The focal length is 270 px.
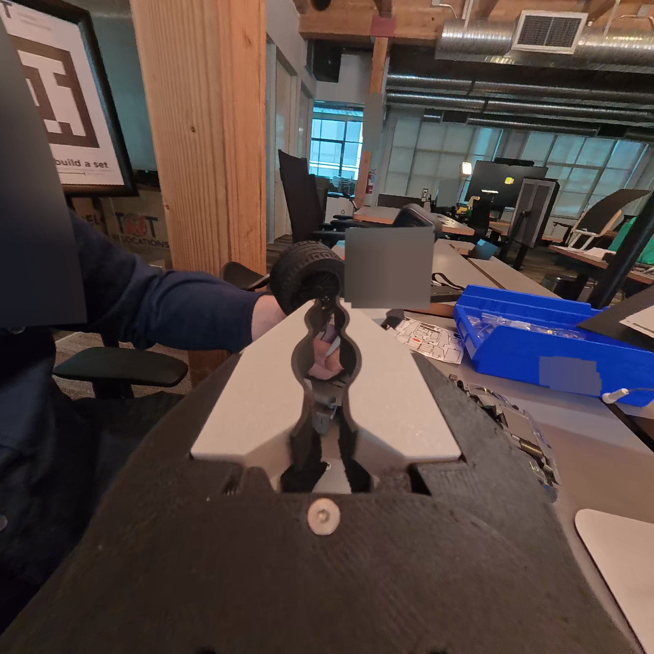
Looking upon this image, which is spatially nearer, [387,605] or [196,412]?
[387,605]

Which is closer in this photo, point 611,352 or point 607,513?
point 607,513

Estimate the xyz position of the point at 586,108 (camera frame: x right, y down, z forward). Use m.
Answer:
(4.583, -3.866, 4.855)

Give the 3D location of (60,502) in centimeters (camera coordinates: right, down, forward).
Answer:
(-24.2, 16.0, 24.9)

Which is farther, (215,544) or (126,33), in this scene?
(126,33)

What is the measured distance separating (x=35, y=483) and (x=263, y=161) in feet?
2.242

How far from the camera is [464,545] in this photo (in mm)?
46

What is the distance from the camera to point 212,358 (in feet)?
2.506

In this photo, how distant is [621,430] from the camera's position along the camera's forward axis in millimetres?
398

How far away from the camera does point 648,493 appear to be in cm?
31.2

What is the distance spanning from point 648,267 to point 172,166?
281.3 centimetres

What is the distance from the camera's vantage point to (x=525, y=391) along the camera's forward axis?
45.9 cm

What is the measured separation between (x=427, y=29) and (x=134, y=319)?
18.112 feet

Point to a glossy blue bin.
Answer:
(552, 350)

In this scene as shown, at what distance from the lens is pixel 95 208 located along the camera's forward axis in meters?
2.307

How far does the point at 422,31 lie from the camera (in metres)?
3.765

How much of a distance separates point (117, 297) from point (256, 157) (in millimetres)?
447

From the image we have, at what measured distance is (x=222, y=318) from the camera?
0.357m
